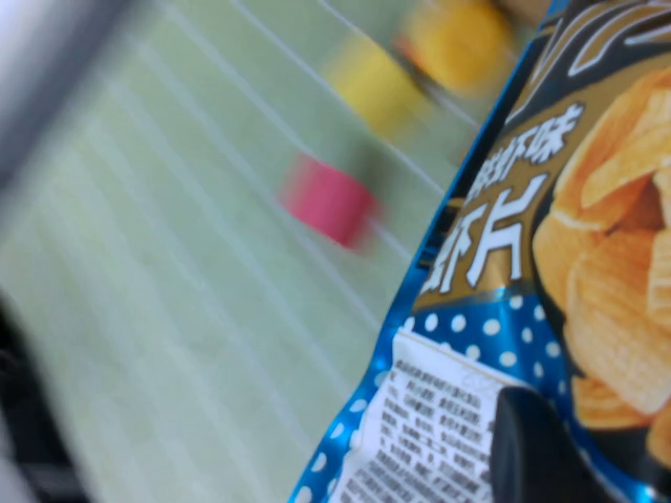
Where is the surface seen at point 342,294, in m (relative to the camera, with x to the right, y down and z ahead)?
(0.005, 0.017, 0.381)

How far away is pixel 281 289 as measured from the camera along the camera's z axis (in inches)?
15.96

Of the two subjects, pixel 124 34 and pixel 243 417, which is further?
pixel 124 34

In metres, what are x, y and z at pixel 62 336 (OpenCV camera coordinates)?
(-0.213, 0.056, 0.503)

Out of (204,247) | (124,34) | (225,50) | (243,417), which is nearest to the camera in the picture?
(243,417)

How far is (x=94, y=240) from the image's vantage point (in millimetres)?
512

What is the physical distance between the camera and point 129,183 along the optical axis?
0.508 meters

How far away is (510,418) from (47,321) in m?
0.489

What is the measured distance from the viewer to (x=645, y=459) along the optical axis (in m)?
0.087

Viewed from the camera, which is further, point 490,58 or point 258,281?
point 258,281

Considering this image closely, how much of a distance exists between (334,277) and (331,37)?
17.1cm

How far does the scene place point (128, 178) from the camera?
510 millimetres

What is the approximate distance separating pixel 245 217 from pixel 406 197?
12.0cm

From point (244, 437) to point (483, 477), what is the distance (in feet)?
0.966

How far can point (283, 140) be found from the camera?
17.23 inches

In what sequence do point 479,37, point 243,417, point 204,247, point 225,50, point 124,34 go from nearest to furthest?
point 479,37, point 243,417, point 204,247, point 225,50, point 124,34

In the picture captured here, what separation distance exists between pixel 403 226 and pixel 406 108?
7.5 cm

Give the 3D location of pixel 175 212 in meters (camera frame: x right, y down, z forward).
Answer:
(-0.118, -0.040, 0.474)

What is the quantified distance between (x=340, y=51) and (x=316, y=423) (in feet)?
0.801

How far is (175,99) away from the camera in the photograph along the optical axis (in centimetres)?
50.5

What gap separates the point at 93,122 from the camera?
1.810 feet

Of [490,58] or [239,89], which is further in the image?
[239,89]

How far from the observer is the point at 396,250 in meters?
0.370
